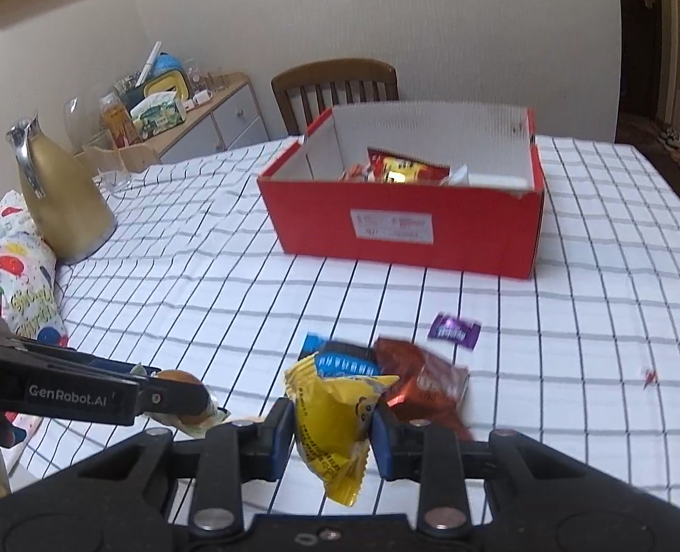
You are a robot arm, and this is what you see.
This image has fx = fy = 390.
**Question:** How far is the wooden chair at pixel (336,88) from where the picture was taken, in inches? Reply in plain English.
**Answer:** It's 48.2 inches away.

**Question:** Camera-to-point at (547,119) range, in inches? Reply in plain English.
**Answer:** It's about 44.9 inches away.

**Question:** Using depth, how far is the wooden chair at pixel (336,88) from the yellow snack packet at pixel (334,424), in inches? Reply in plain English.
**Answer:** Approximately 51.2 inches.

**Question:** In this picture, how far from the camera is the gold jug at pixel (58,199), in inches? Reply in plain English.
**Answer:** Approximately 21.2 inches.

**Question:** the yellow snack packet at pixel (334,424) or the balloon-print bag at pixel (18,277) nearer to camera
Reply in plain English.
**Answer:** The yellow snack packet is the nearer one.

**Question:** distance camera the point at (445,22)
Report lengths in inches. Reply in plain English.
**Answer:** Approximately 39.7 inches.

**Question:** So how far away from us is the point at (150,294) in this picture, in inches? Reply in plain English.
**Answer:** Close to 18.7 inches.

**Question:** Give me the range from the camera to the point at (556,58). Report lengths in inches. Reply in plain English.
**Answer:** It's roughly 38.6 inches from the lens.

